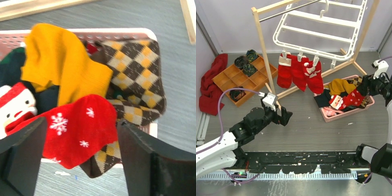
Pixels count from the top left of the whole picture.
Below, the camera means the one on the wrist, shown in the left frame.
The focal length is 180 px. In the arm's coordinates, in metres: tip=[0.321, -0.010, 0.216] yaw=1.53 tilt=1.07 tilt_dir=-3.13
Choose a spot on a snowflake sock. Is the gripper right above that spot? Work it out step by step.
Snowflake sock: pixel (77, 135)
Where the gripper would land: (86, 125)
Offset right in the image ≈ -0.013 m
Offset up in the image ≈ -0.012 m
Image right, in the arm's axes = (cos(yaw), sin(yaw)) = (cos(1.53), sin(1.53)) = (0.041, 0.999)
Image up, in the arm's axes = (-sin(yaw), cos(yaw)) = (-0.999, 0.041)
Move = offset right · image right + offset up · image up = -0.013 · (0.041, 0.999) + (-0.012) · (-0.999, 0.041) = (0.011, -0.013) m
New position = tip + move = (0.321, -0.010) + (0.011, -0.013) = (0.332, -0.023) m
Length of the move = √(0.011² + (-0.013)²) = 0.017 m
Lined up (within 0.02 m)? 0.017 < 0.02, so yes
